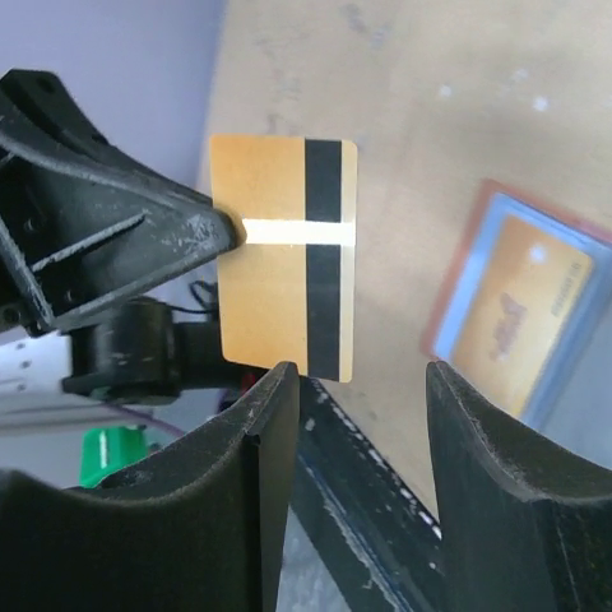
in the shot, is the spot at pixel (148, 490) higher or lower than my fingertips Lower.
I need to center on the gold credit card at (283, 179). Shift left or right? Left.
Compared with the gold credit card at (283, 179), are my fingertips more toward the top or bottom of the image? Bottom.
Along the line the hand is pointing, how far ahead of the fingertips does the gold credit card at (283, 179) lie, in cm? Approximately 6.6 cm.
